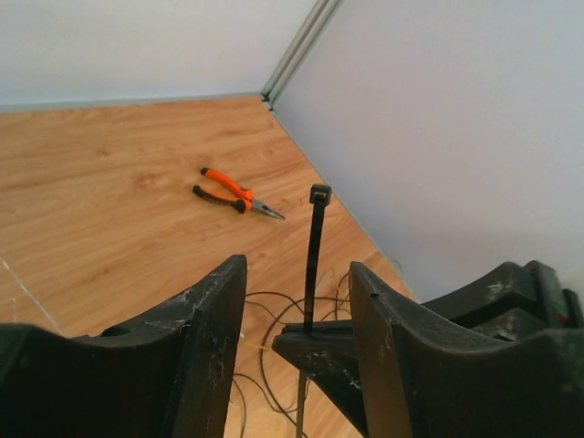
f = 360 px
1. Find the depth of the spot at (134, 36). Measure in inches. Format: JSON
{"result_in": 20.9}
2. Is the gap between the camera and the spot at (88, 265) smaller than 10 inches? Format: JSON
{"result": false}
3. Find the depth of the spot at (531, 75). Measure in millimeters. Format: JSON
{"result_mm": 550}
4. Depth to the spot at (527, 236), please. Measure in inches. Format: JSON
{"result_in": 24.4}
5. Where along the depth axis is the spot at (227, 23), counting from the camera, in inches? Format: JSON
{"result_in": 24.7}
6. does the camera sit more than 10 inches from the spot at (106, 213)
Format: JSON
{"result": true}
